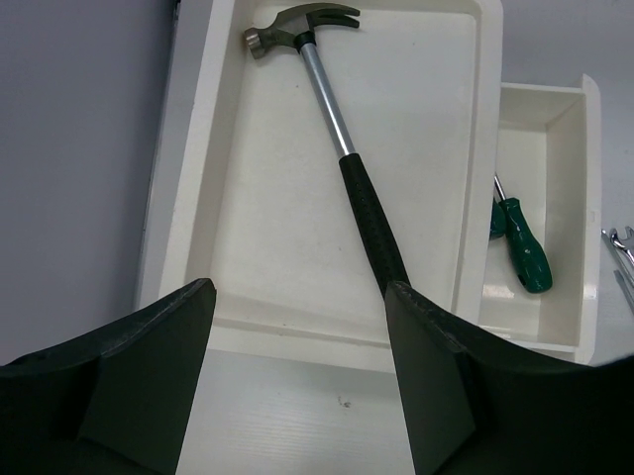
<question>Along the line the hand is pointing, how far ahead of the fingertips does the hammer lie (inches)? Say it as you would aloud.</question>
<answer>eight inches</answer>
